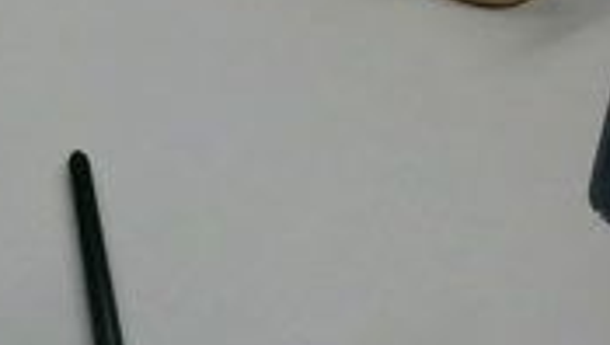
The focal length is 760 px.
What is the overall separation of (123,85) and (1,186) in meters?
0.07

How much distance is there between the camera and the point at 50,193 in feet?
0.75

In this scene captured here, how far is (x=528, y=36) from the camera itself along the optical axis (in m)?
0.39

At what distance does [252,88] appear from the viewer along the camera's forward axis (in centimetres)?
30.2

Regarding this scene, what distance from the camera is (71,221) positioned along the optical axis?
0.22 m

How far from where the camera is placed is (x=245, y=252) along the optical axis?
22.5 cm

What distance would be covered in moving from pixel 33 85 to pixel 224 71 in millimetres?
78

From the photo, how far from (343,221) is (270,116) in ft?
0.20

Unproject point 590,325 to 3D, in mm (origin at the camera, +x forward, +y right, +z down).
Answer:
(231, 78, 42)

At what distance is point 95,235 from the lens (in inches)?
8.32

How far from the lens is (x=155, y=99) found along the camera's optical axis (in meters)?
0.28

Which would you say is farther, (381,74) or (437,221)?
(381,74)

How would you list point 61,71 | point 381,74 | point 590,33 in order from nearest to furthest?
1. point 61,71
2. point 381,74
3. point 590,33

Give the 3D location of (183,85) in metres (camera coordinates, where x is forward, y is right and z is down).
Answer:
(0.294, -0.048, -0.034)

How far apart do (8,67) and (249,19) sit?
0.391ft

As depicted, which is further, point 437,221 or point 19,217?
point 437,221

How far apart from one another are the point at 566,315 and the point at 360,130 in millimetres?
97

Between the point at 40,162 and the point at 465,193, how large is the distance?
0.472ft

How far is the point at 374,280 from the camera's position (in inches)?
8.94

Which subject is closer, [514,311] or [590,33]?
[514,311]

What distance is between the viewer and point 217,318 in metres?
0.20

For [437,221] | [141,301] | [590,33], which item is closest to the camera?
[141,301]

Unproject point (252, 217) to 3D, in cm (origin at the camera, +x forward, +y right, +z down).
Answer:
(23.8, -1.7, 1.4)
